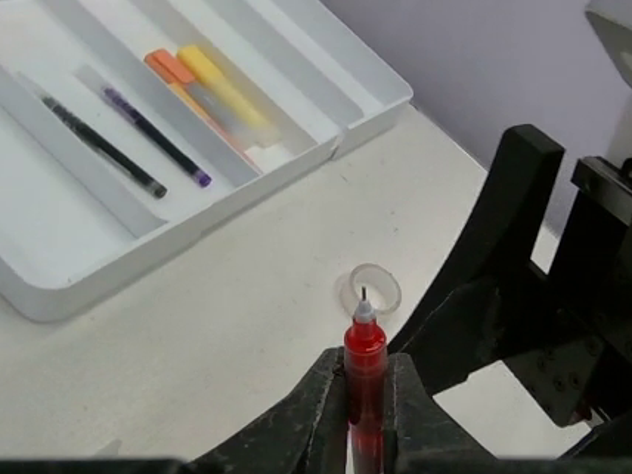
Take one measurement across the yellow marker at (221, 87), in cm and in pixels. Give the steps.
Real span ≈ 11.9 cm
Opposite edges: (182, 47), (275, 142)
Span in pixels = √((275 - 182)² + (142 - 47)²) = 133 px
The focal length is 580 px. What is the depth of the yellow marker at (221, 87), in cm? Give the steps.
Depth = focal length × real span / span in pixels = 580 × 11.9 / 133 = 51.9 cm
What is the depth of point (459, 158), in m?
0.687
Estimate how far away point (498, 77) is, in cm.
69.7
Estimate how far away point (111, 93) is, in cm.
47.0
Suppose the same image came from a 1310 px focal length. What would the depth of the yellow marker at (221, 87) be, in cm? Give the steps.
Depth = focal length × real span / span in pixels = 1310 × 11.9 / 133 = 117.2 cm
